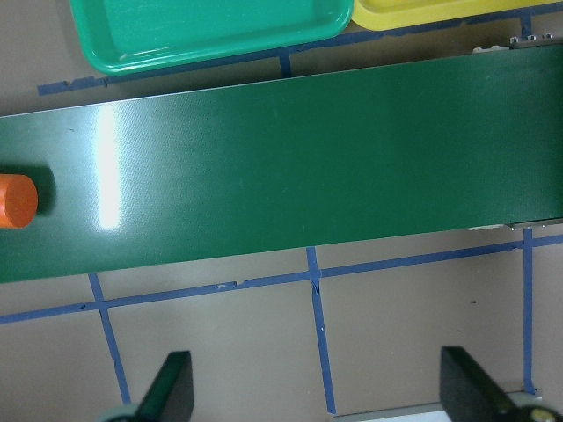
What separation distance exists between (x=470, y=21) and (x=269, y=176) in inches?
9.75

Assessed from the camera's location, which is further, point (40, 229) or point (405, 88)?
point (40, 229)

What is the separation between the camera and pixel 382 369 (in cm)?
48.5

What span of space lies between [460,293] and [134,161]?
37.3cm

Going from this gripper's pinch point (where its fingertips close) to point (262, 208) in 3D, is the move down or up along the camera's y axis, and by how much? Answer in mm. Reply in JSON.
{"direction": "up", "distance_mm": 60}

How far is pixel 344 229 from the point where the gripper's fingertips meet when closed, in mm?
217

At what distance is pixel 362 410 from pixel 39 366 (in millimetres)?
395

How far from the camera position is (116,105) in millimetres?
346

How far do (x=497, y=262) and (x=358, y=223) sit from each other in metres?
0.195

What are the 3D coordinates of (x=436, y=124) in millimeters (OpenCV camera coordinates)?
(129, -72, 348)

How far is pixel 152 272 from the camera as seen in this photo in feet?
1.491

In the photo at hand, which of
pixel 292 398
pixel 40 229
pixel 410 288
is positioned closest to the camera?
pixel 40 229

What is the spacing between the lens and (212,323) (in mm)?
470

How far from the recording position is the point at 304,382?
48.9 centimetres

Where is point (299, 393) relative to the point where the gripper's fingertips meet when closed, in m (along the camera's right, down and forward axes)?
(0.005, 0.165, 0.334)

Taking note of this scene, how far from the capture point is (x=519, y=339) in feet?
1.561

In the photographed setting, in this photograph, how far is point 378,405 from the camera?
0.498m

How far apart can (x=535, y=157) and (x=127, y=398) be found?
0.516 metres

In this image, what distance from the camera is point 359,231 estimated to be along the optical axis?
0.369 meters

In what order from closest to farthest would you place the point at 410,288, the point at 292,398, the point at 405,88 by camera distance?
the point at 405,88
the point at 410,288
the point at 292,398

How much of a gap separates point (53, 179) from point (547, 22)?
1.599 ft

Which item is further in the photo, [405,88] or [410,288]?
[410,288]

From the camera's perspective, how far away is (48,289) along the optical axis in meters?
0.460

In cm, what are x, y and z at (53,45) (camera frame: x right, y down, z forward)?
(-23.0, -16.1, 39.9)

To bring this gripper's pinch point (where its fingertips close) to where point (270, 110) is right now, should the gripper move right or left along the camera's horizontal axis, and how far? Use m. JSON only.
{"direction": "left", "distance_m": 0.024}

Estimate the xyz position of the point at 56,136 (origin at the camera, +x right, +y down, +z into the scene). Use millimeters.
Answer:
(-200, -62, 352)

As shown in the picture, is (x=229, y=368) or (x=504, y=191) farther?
(x=229, y=368)
